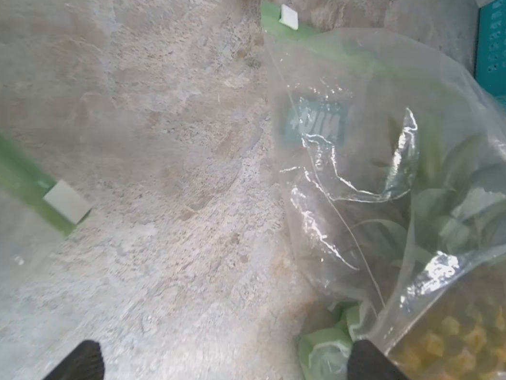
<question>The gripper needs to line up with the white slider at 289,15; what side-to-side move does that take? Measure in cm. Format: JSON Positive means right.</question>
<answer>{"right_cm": 3.9}</answer>
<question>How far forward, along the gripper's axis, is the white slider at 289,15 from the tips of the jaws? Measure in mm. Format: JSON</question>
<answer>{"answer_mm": 158}</answer>
